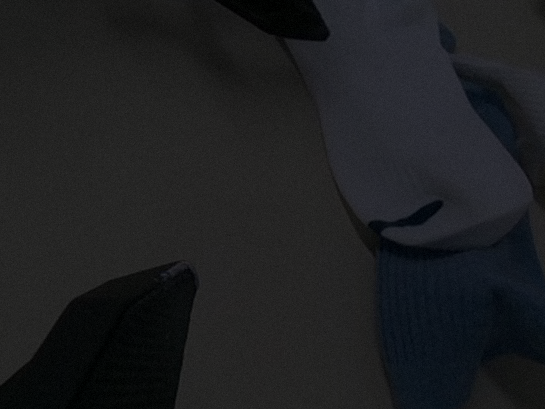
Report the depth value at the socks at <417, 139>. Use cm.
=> Depth: 27.4 cm.
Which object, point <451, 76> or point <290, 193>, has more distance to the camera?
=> That would be point <451, 76>.
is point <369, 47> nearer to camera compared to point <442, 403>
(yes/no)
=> no
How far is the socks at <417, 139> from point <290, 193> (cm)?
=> Straight line: 6.7 cm.
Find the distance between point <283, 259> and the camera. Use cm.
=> It's roughly 23.3 cm from the lens.
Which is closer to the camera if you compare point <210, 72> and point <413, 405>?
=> Point <413, 405>, I think.
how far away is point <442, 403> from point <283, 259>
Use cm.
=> They're about 8.1 cm apart.
